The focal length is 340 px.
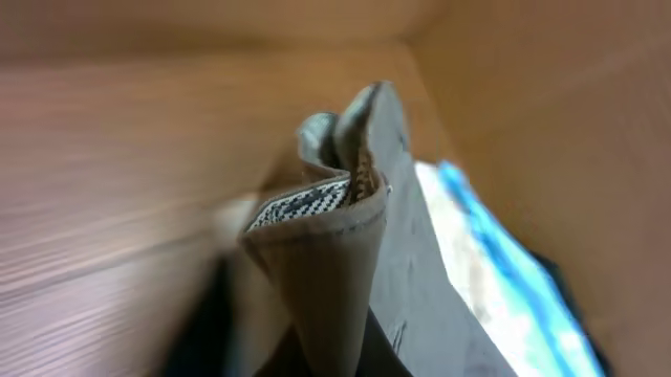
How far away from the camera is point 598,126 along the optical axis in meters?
0.343

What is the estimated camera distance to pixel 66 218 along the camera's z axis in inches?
9.85

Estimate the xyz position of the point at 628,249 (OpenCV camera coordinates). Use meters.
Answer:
(0.305, 0.065, 0.347)

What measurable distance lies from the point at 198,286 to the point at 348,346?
244mm

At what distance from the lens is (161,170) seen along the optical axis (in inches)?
11.46

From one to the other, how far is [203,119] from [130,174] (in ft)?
0.268

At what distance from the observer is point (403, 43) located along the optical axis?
0.489 meters

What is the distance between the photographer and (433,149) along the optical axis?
1.508 ft

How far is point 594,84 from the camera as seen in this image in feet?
1.103

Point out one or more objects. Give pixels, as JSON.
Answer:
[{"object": "grey garment", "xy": [346, 219]}]

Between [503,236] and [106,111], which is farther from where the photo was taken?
[503,236]

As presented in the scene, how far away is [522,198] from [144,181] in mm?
419

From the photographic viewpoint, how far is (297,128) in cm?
36.6

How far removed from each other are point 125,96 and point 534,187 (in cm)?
44.7

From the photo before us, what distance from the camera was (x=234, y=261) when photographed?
0.297 m

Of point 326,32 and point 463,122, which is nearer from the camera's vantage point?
point 326,32

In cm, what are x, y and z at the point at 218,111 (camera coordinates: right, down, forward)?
(-11.1, -7.4, 33.1)

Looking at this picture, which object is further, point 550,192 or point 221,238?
point 550,192
